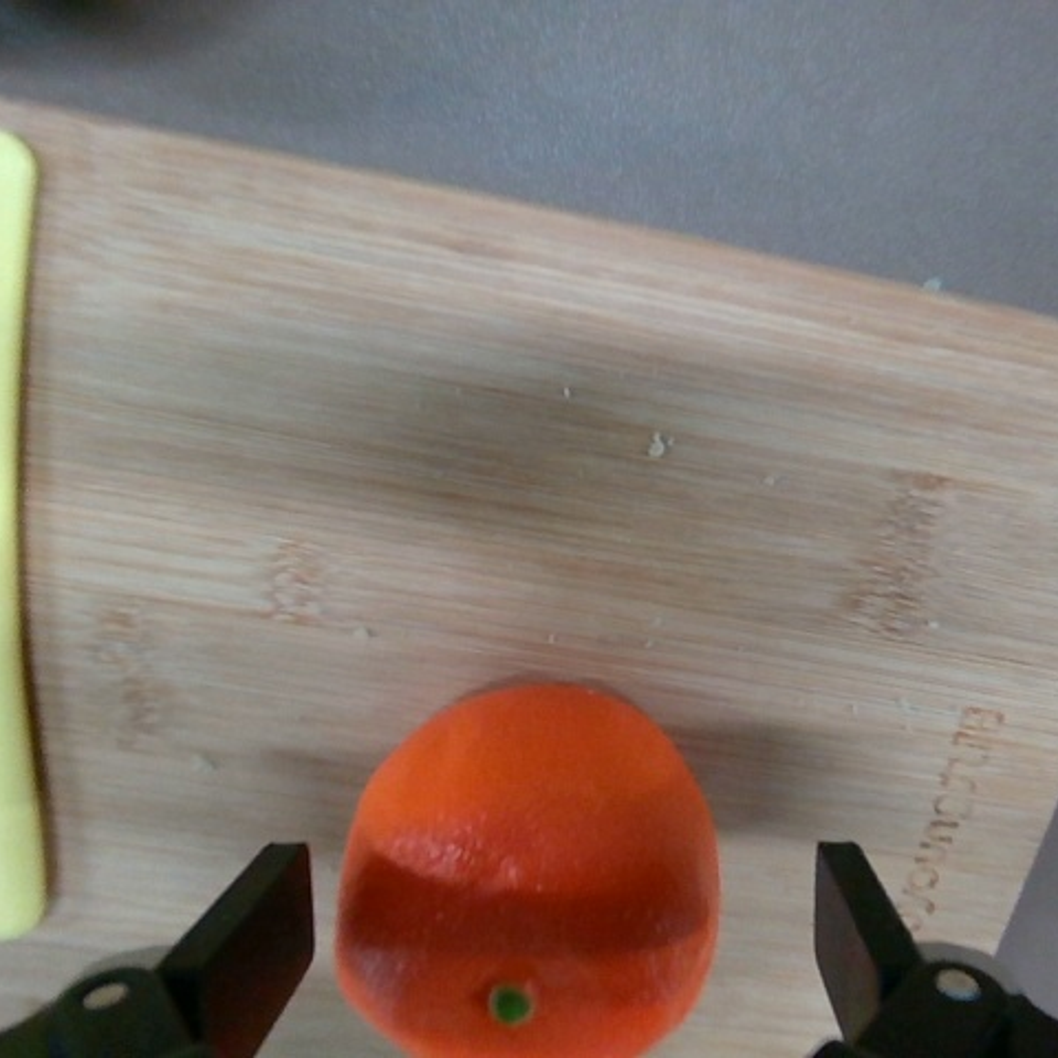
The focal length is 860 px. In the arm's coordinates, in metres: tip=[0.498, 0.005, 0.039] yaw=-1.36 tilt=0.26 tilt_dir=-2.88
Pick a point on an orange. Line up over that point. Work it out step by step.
Orange: pixel (532, 882)
Spot straight below the gripper: (566, 861)
Gap right in the image ~ -0.004 m
Gap up in the image ~ 0.015 m (as if seen from straight overhead; perspective puts the point's pixel below the landing spot)
Image right, in the arm's axes = (cos(yaw), sin(yaw)) = (cos(-1.36), sin(-1.36)) = (0.209, -0.978)
Image up, in the arm's axes = (-sin(yaw), cos(yaw)) = (0.978, 0.209)
Move = gap right * image right + gap up * image up = -0.004 * (0.209, -0.978) + 0.015 * (0.978, 0.209) = (0.014, 0.007) m
Goal = tip + move = (0.498, 0.005) + (0.014, 0.007) = (0.512, 0.012) m
Distance to move = sqrt(0.014**2 + 0.007**2) = 0.016 m
Lined up before moving (within 0.02 m)? 0.016 < 0.02, so yes
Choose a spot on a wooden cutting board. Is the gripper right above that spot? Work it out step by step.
Wooden cutting board: pixel (384, 446)
Spot straight below the gripper: (566, 861)
Gap right in the image ~ -0.034 m
Gap up in the image ~ 0.075 m
Image right, in the arm's axes = (cos(yaw), sin(yaw)) = (cos(-1.36), sin(-1.36)) = (0.209, -0.978)
Image up, in the arm's axes = (-sin(yaw), cos(yaw)) = (0.978, 0.209)
Move = gap right * image right + gap up * image up = -0.034 * (0.209, -0.978) + 0.075 * (0.978, 0.209) = (0.066, 0.049) m
Goal = tip + move = (0.498, 0.005) + (0.066, 0.049) = (0.564, 0.054) m
Distance to move = sqrt(0.066**2 + 0.049**2) = 0.082 m
Lined up (within 0.02 m)? 0.082 >= 0.02, so no
